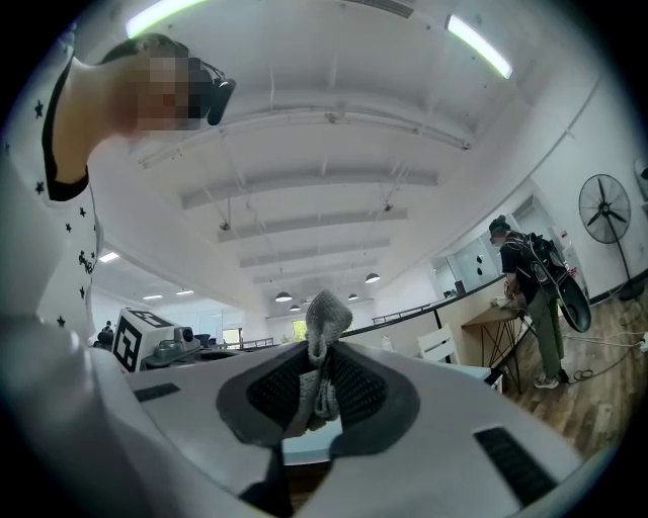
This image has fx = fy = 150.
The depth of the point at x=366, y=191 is 3.24 m.
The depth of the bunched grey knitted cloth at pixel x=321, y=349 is 0.09 m.
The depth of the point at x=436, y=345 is 0.97 m.
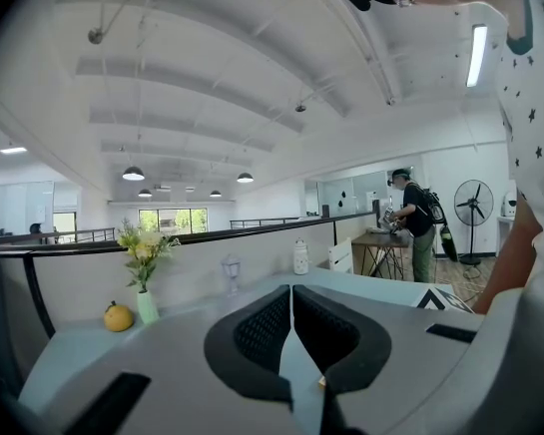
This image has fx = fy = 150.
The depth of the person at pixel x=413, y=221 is 1.14 m.
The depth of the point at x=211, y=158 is 4.98 m.
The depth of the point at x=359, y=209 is 4.62 m.
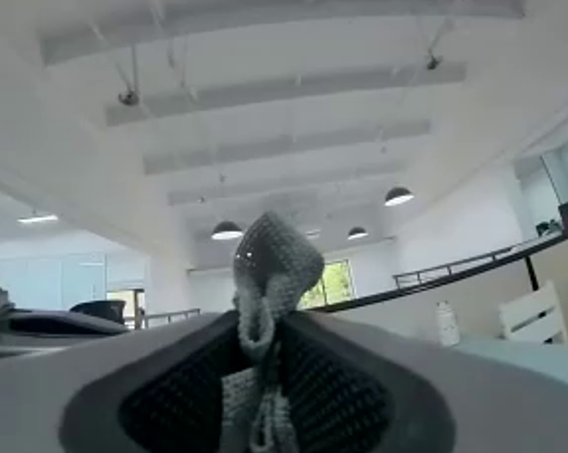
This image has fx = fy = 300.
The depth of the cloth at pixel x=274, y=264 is 0.11 m.
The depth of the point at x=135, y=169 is 4.54 m.
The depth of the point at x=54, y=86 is 2.52 m.
